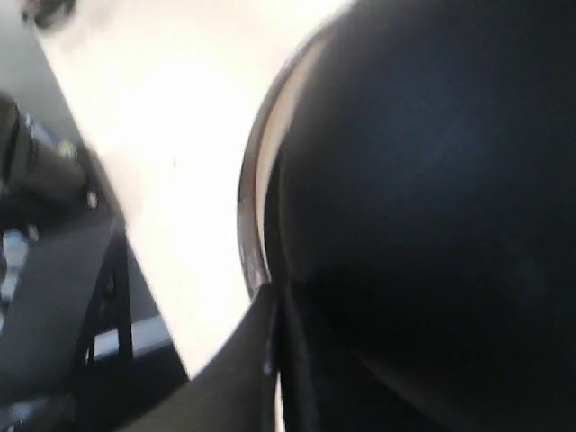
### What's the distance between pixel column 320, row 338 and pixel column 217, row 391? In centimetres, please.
2.5 centimetres

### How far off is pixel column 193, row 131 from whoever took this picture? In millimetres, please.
462 millimetres

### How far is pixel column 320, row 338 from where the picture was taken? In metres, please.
0.087 metres

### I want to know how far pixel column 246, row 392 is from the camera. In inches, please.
2.7 inches

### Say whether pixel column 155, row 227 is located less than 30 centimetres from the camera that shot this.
no

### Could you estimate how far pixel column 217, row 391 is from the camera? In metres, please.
0.069 metres

